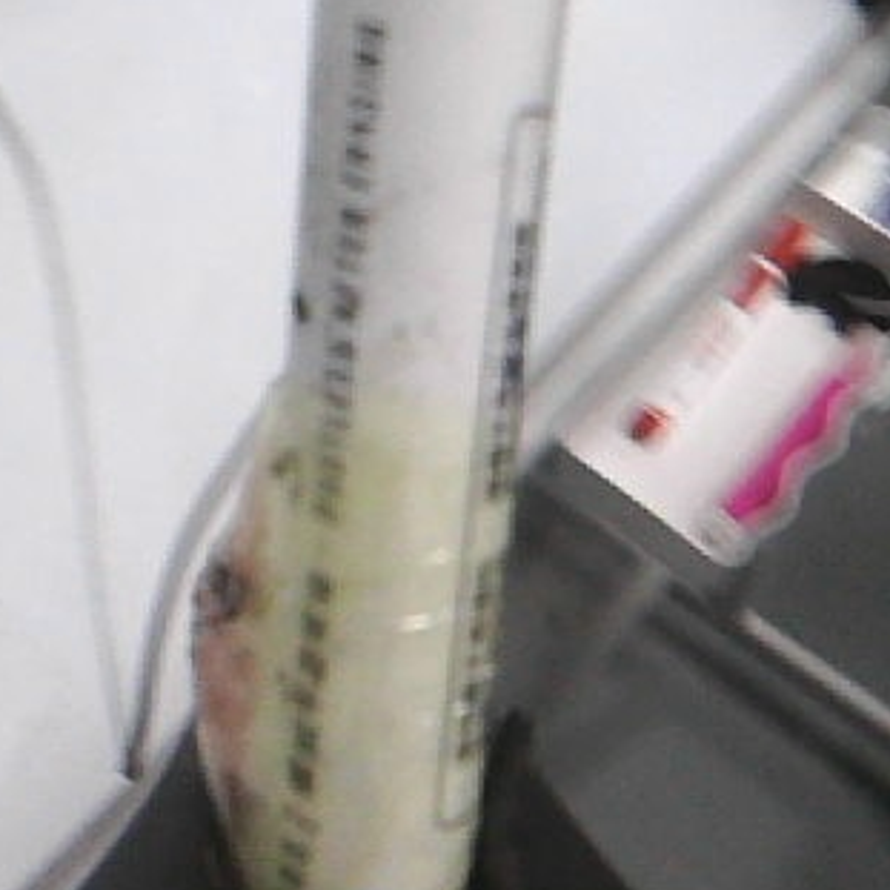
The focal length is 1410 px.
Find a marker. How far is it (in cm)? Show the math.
Pixel: (350, 596)
Endpoints: (257, 433), (510, 462)
Span in the image = sqrt((510 - 257)**2 + (462 - 433)**2) = 255 px
Actual span ~ 1.6 cm
Depth = focal length * actual span / span in the image = 1410 * 1.6 / 255 = 8.8 cm
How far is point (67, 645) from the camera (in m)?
0.323
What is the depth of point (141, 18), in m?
0.332
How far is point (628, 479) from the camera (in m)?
0.561
